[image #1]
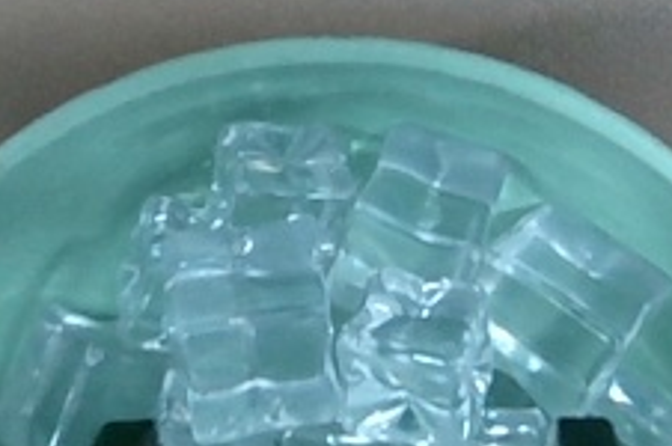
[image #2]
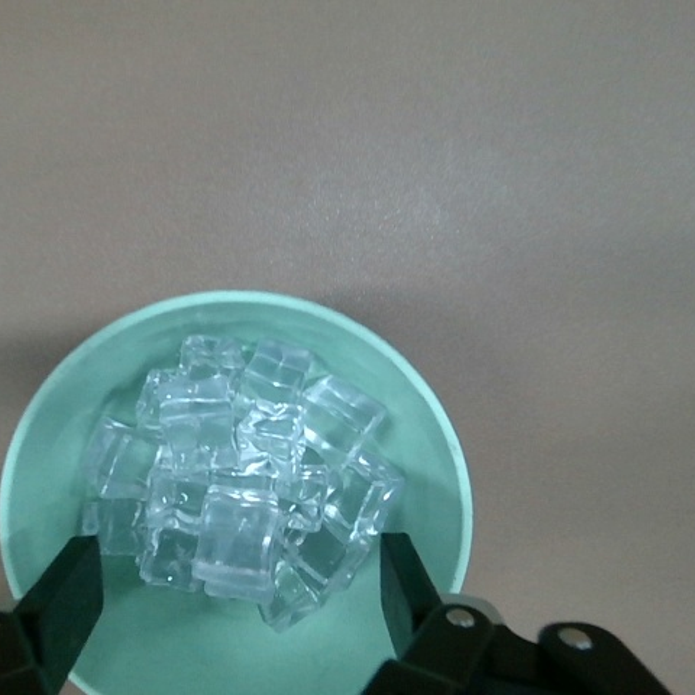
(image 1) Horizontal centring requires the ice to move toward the left.
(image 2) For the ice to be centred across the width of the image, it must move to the right.
